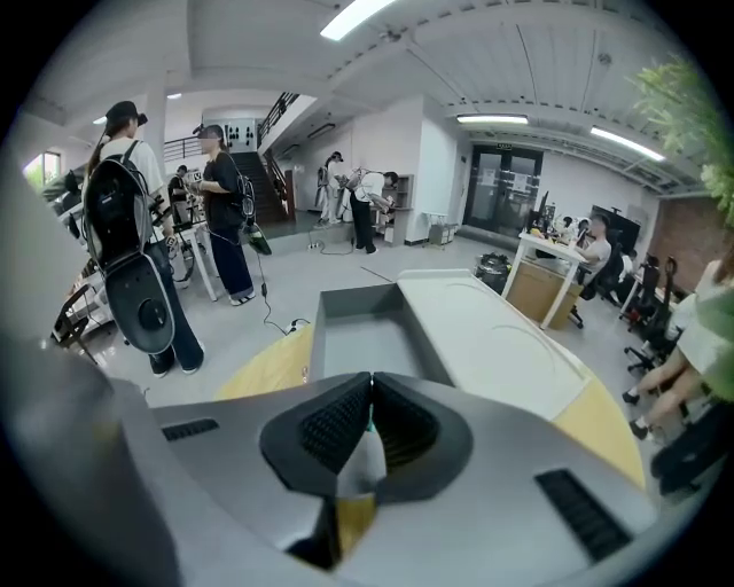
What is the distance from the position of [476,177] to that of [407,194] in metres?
2.74

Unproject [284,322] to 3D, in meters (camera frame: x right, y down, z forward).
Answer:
(-0.692, 0.263, 1.274)

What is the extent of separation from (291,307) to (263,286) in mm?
464

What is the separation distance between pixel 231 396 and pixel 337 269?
206.4cm

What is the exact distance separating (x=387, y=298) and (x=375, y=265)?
2.08 meters

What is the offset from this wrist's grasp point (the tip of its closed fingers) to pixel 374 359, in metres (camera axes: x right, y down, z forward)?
(0.010, 0.038, 0.110)

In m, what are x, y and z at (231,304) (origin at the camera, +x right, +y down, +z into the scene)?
(-1.382, 0.146, 1.418)

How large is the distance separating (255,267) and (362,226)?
168.0cm

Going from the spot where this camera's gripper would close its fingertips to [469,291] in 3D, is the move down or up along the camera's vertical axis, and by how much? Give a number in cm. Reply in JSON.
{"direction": "up", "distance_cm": 5.0}

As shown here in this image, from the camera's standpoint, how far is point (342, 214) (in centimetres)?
381.1

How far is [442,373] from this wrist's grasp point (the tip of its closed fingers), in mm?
88

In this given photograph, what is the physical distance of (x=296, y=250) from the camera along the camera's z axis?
277.6 centimetres

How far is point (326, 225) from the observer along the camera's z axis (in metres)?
3.38

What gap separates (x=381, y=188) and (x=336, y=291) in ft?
8.18

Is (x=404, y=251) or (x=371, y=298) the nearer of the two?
(x=371, y=298)

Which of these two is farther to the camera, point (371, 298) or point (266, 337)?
point (266, 337)

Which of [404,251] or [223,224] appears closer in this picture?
[223,224]

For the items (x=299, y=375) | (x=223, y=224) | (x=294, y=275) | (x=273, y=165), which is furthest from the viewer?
(x=273, y=165)

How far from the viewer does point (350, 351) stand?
0.23 m

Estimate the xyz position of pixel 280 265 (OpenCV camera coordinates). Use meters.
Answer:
(-1.284, -0.338, 2.242)

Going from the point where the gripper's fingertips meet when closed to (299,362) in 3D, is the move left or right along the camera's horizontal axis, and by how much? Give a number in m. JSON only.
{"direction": "left", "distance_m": 0.089}

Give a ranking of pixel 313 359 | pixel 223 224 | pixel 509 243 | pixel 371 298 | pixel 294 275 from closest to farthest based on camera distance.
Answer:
1. pixel 313 359
2. pixel 371 298
3. pixel 223 224
4. pixel 294 275
5. pixel 509 243

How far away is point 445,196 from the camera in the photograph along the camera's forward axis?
3.36 meters

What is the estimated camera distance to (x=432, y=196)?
10.117 ft

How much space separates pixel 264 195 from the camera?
161.34 inches

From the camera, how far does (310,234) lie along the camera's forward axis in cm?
284.7

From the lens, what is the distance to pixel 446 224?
331.9cm
